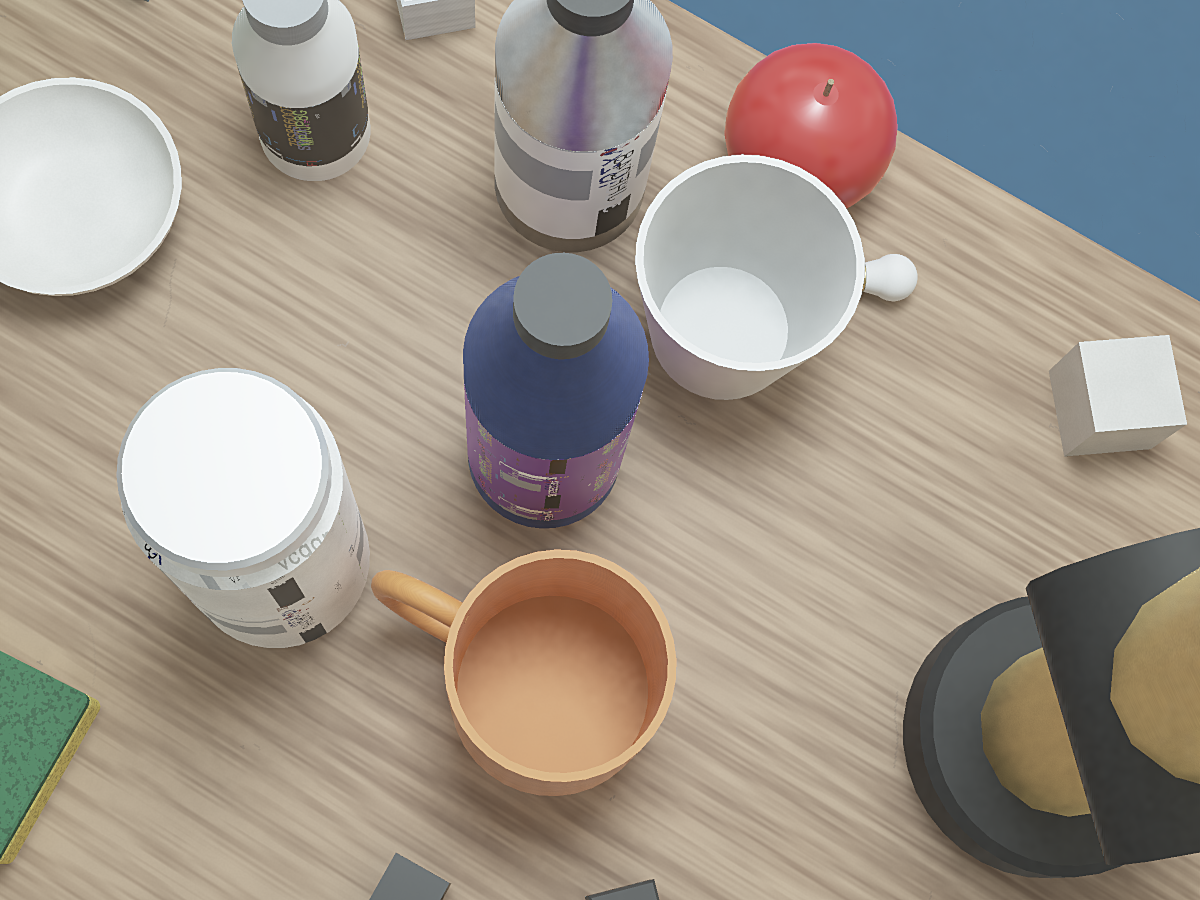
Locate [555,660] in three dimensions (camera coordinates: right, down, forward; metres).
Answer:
(-0.017, 0.083, 0.651)

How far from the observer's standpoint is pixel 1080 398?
66.8 centimetres

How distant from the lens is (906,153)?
0.723m

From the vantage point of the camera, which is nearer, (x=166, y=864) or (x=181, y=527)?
(x=181, y=527)

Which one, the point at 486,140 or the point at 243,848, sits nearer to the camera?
the point at 243,848

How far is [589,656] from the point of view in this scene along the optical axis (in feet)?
2.141

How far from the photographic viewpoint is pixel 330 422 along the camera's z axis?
675 mm

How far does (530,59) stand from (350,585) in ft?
0.665

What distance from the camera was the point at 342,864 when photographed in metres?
0.630

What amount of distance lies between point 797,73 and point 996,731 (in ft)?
0.873

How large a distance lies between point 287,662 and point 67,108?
0.812 ft

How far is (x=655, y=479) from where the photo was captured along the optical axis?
0.677m

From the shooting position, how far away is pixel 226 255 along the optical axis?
691mm

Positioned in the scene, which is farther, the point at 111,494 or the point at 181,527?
the point at 111,494

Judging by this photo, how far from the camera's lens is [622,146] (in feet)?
2.004

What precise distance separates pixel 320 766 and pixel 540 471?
0.155 m

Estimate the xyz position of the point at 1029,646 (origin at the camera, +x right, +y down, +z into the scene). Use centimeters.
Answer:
(16.4, 7.5, 63.3)
